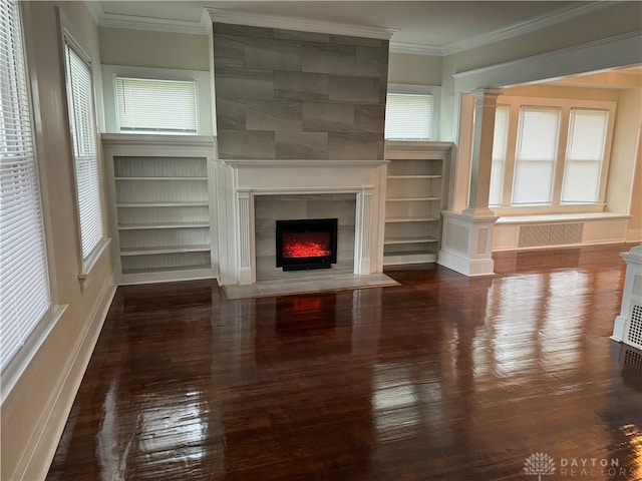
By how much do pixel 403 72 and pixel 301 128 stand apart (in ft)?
6.44

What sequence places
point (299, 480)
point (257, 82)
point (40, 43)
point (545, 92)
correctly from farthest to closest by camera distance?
point (545, 92) → point (257, 82) → point (40, 43) → point (299, 480)

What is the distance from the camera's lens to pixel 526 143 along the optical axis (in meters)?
7.93

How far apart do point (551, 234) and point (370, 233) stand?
151 inches

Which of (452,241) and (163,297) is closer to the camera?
(163,297)

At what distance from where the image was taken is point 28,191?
232 centimetres

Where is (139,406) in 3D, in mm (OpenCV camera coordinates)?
(-1155, 1059, 2885)

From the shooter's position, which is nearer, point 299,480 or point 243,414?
point 299,480

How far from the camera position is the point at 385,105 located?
570 cm

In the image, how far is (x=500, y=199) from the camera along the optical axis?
794cm

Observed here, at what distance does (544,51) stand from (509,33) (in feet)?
2.06

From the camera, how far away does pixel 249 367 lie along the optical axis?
343cm

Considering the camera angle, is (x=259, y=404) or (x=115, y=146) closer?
(x=259, y=404)

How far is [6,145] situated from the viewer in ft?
6.78

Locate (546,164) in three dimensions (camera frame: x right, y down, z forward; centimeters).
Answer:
(405, -136, 814)

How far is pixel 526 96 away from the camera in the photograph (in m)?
7.72

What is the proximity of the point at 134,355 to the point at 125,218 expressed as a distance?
2373mm

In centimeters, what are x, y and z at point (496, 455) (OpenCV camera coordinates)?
(95, 117, 246)

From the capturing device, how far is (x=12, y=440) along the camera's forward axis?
1.91 m

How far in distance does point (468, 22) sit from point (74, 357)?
504cm

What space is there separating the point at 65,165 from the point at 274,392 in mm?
2152

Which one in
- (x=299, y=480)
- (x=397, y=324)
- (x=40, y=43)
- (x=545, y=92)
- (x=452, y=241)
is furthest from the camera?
(x=545, y=92)

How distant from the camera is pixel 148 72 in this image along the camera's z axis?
532 cm
